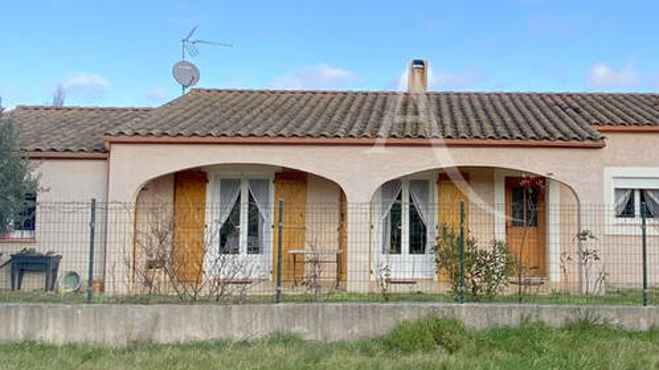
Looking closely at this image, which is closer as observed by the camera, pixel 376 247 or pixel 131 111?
pixel 376 247

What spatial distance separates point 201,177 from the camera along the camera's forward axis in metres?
15.3

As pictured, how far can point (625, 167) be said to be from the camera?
14556mm

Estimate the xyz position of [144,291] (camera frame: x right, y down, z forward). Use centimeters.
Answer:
(-279, 164, 1295)

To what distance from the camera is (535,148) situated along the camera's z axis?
13.6 metres

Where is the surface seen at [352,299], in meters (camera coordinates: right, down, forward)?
(0.37, 1.60, 11.25)

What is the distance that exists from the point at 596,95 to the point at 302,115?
7.06 meters

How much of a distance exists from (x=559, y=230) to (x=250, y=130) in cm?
578

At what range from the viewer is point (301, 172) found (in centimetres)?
1491

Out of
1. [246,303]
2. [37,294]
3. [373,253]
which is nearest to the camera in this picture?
[246,303]

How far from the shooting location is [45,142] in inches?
618

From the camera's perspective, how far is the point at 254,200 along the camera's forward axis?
15137 millimetres

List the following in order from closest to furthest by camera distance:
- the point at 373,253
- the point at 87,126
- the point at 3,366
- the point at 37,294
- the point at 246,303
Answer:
the point at 3,366 → the point at 246,303 → the point at 37,294 → the point at 373,253 → the point at 87,126

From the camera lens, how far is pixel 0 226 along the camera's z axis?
11865 millimetres

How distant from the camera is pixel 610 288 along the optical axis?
1251cm

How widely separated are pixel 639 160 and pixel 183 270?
28.9 feet

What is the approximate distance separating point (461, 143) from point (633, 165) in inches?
145

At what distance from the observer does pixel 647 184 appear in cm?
1452

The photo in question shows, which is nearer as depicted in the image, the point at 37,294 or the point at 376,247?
the point at 37,294

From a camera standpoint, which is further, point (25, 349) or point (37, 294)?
point (37, 294)

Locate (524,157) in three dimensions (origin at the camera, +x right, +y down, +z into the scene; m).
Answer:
(3.46, -0.47, 13.58)

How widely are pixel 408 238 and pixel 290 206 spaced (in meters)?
2.27

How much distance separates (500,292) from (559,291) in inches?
95.4
